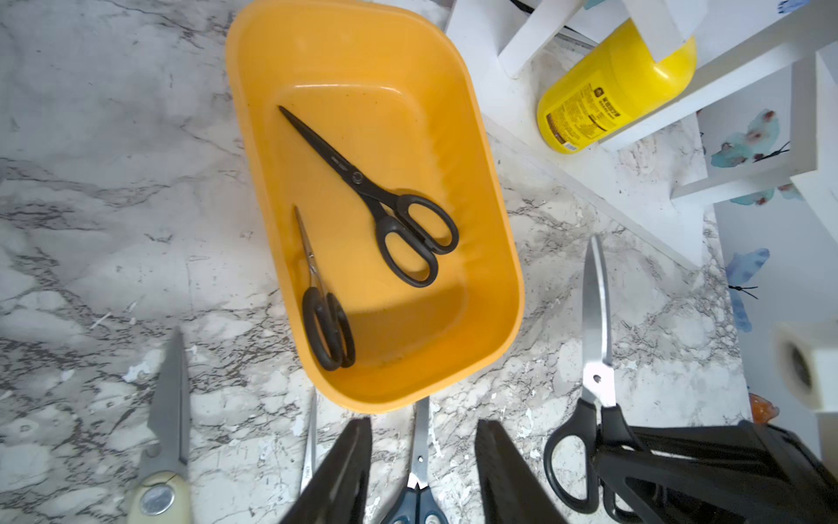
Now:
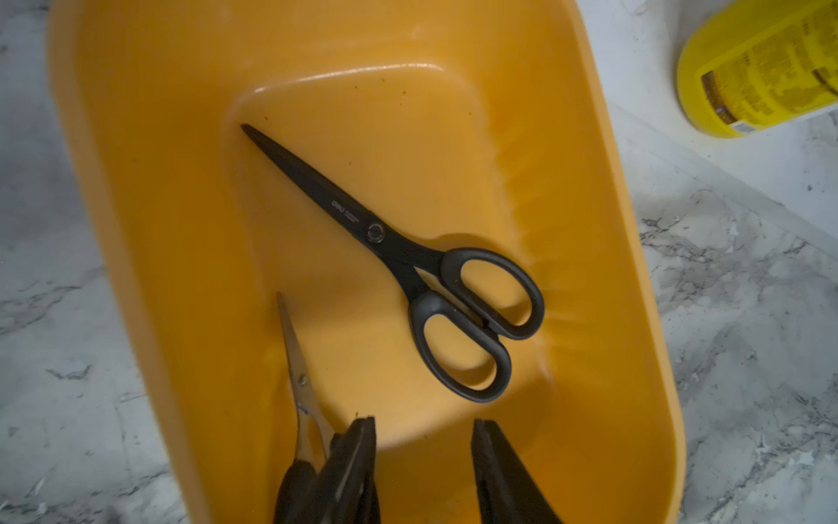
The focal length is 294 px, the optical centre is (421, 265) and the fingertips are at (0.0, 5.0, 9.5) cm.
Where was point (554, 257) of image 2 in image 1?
[463, 206]
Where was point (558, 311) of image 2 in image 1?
[466, 237]
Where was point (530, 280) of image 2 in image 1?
[450, 219]
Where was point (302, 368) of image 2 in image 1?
[310, 249]
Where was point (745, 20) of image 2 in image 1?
[561, 88]
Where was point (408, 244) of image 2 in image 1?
[377, 188]
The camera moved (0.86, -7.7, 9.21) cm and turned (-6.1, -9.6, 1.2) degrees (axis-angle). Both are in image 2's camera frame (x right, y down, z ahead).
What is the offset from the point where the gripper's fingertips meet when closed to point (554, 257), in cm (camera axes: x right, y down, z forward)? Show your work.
Match in image 1: (463, 206)
Lens distortion: small
Without the rotation = (463, 206) rotated by (6.1, 9.6, -1.2) degrees = (515, 168)
Shift in y = 168 - 257 = -89 px
Pixels from centre = 168 - 265 = -97 px
Depth = (focal length * move down - pixels from centre * move ahead) / shift = (294 * (-7.7) - (-97) * 9.21) / (-89) = (-2263.8 - (-893.37)) / (-89) = -1370.43 / (-89) = 15.4 cm
Right of the camera = (x - centre x) * depth / focal length = (554 - 421) * 15.4 / 294 = 7.0 cm
Down from the camera = (y - centre y) * depth / focal length = (257 - 265) * 15.4 / 294 = -0.4 cm
Offset = (right, down, depth) - fingertips = (7.0, -0.4, 15.4) - (0.0, 5.0, 9.5) = (7.0, -5.4, 5.9) cm
Would the fingertips close on that exact spot? no
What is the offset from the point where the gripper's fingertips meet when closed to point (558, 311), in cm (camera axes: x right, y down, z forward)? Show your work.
Match in image 1: (466, 237)
Lens distortion: small
Without the rotation = (466, 237) rotated by (6.1, 9.6, -1.2) degrees = (519, 202)
Shift in y = 202 - 311 = -109 px
Pixels from centre = 202 - 265 = -63 px
Depth = (focal length * move down - pixels from centre * move ahead) / shift = (294 * (-7.7) - (-63) * 9.21) / (-109) = (-2263.8 - (-580.23)) / (-109) = -1683.57 / (-109) = 15.4 cm
Right of the camera = (x - centre x) * depth / focal length = (558 - 421) * 15.4 / 294 = 7.2 cm
Down from the camera = (y - centre y) * depth / focal length = (311 - 265) * 15.4 / 294 = 2.4 cm
Offset = (right, down, depth) - fingertips = (7.2, 2.4, 15.4) - (0.0, 5.0, 9.5) = (7.2, -2.6, 5.9) cm
Would the fingertips close on that exact spot? no
